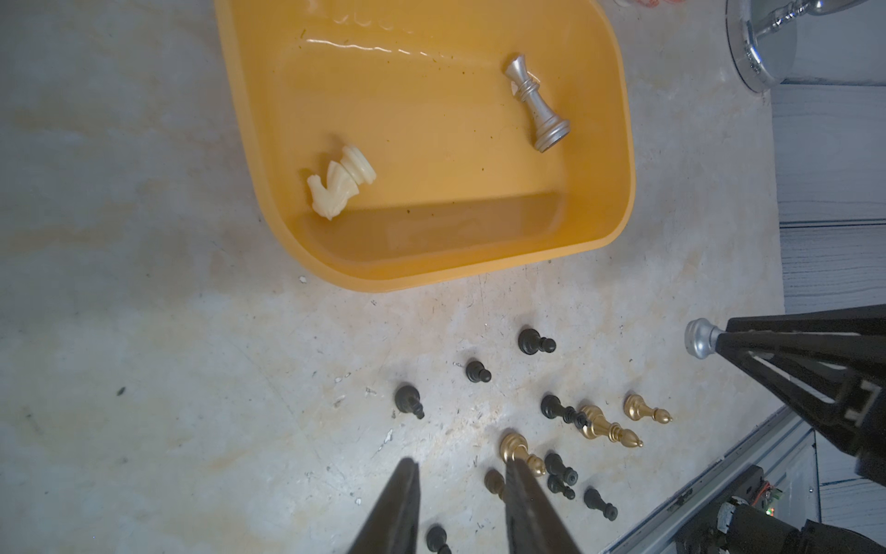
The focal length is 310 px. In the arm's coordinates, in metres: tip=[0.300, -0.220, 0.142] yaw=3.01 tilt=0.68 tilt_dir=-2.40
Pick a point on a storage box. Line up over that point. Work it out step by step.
Storage box: pixel (432, 225)
Where the gripper would land: (364, 376)
Offset right in the picture ≈ 0.046 m
Offset up in the picture ≈ 0.099 m
Picture right, in the arm's axes = (cos(yaw), sin(yaw)) = (cos(3.01), sin(3.01)) = (-0.991, 0.131)
Picture up, in the arm's axes = (-sin(yaw), cos(yaw)) = (-0.131, -0.991)
Move = offset right × picture right + offset up × picture up = 0.046 × (-0.991, 0.131) + 0.099 × (-0.131, -0.991) = (-0.059, -0.092) m
Goal = tip + move = (0.300, -0.220) + (-0.059, -0.092) = (0.241, -0.312) m
Distance to move = √((-0.059)² + (-0.092)²) = 0.109 m
Lined up to begin with (within 0.02 m)? 0.109 ≥ 0.02, so no
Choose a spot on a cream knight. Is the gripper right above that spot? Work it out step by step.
Cream knight: pixel (338, 183)
Where the gripper would land: (364, 376)
Offset right in the picture ≈ -0.021 m
Offset up in the picture ≈ 0.113 m
Picture right, in the arm's axes = (cos(yaw), sin(yaw)) = (cos(3.01), sin(3.01)) = (-0.991, 0.131)
Picture up, in the arm's axes = (-sin(yaw), cos(yaw)) = (-0.131, -0.991)
Move = offset right × picture right + offset up × picture up = -0.021 × (-0.991, 0.131) + 0.113 × (-0.131, -0.991) = (0.006, -0.115) m
Goal = tip + move = (0.300, -0.220) + (0.006, -0.115) = (0.306, -0.335) m
Distance to move = √(0.006² + (-0.115)²) = 0.115 m
Lined up (within 0.02 m)? 0.115 ≥ 0.02, so no
